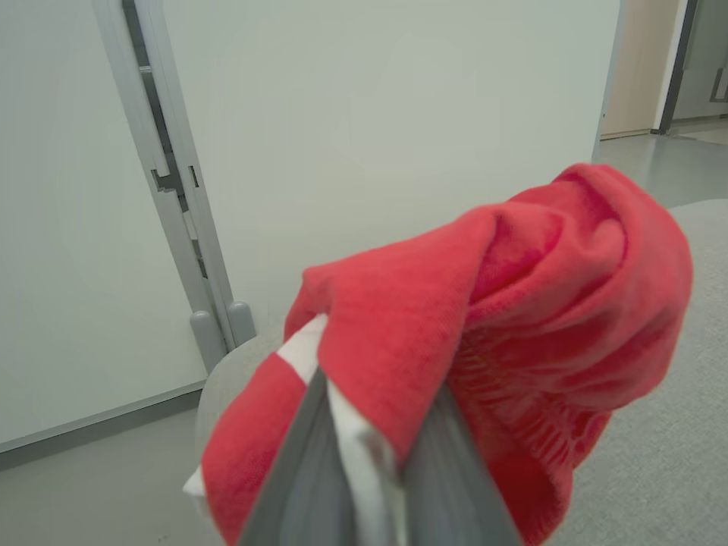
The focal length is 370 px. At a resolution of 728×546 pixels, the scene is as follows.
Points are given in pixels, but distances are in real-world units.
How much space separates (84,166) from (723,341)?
0.83 meters

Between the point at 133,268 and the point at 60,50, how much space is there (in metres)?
0.33

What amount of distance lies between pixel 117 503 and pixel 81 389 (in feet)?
0.70

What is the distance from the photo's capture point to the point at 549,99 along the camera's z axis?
84.9 cm

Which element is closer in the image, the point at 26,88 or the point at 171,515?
the point at 26,88

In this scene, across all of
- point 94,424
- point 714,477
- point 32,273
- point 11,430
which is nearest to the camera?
point 714,477

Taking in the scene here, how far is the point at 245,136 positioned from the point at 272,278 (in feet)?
0.89

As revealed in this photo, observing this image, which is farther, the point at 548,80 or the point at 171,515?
the point at 548,80

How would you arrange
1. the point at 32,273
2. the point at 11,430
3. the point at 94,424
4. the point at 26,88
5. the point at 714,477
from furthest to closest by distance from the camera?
the point at 94,424 > the point at 11,430 > the point at 32,273 > the point at 26,88 > the point at 714,477

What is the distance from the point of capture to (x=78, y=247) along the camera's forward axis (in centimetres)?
58.8

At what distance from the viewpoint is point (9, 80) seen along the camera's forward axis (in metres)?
0.47

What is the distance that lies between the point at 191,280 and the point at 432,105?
22.72 inches

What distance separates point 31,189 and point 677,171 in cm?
312.1

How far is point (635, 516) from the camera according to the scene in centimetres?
22.0

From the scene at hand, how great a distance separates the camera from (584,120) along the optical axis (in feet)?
3.01

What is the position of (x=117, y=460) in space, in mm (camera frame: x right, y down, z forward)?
(-469, 358, 692)

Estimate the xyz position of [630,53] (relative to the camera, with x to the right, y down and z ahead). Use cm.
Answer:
(211.0, -173.9, 284.8)

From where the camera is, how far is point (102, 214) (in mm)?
585

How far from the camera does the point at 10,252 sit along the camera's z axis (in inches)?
21.67

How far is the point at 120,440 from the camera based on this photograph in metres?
0.73

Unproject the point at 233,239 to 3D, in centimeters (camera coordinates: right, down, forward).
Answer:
(-23.9, -6.1, 68.3)

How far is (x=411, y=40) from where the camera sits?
2.205 ft

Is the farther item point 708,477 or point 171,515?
point 171,515
